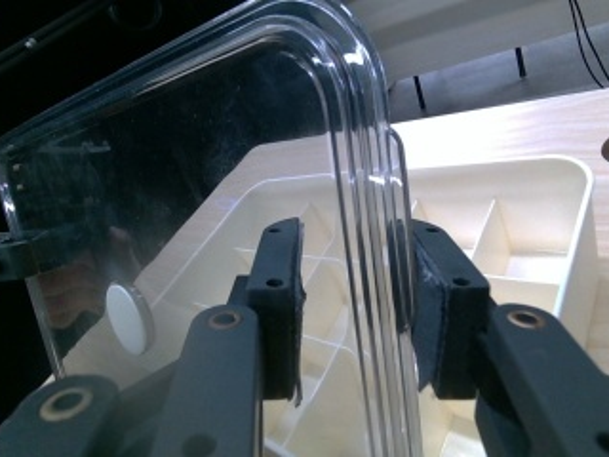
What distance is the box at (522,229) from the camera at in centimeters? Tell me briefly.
I'd say 26.9 cm.
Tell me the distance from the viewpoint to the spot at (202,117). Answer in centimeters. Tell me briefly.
Roughly 17.4 cm from the viewpoint.
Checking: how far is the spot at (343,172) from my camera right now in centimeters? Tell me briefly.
Its depth is about 9.1 cm.
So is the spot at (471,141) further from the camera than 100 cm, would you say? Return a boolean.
false
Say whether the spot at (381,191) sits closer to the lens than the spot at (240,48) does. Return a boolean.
true
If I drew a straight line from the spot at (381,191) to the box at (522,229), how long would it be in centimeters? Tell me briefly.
Roughly 22.0 cm in a straight line.
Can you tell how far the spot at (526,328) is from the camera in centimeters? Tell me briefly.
Looks like 6.7 cm.
